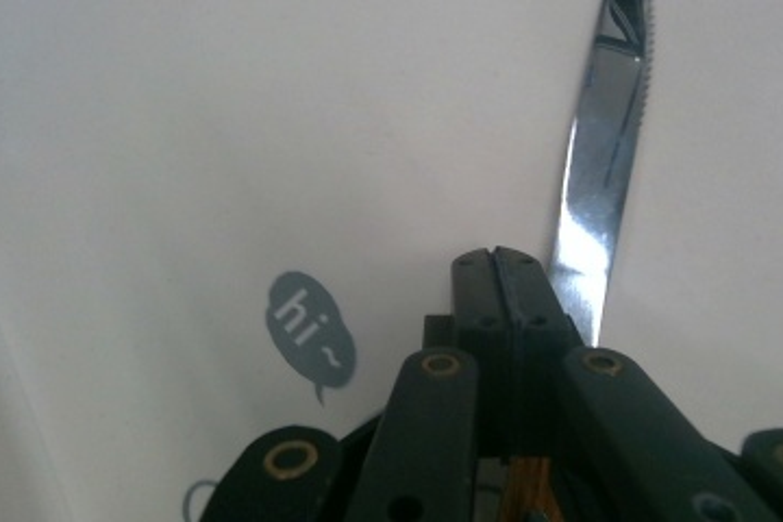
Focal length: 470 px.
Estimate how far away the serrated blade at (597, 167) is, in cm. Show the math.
Real size ≈ 1.6 cm
Opposite edges: (566, 162), (630, 174)
Size in pixels = √((630 - 566)² + (174 - 162)²) = 65 px
Distance = focal length · real size / size in pixels = 470 · 1.6 / 65 = 11.6 cm
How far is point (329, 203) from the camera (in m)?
0.124
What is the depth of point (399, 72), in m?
0.128
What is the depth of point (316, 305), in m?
0.120
